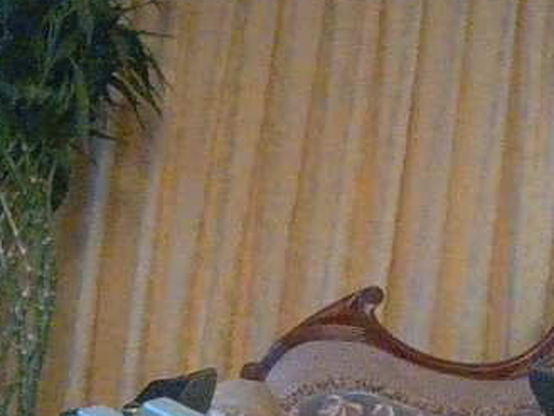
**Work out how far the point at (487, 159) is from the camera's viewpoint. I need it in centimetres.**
232.2 centimetres

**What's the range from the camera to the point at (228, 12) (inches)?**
97.6 inches

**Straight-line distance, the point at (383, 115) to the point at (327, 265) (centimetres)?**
57.6 centimetres

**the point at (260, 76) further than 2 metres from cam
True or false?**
true

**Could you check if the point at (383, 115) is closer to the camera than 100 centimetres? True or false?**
false

